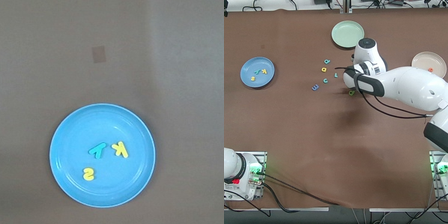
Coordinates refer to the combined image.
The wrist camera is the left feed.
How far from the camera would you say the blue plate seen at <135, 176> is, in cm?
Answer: 56.1 cm
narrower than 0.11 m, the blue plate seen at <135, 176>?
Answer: no
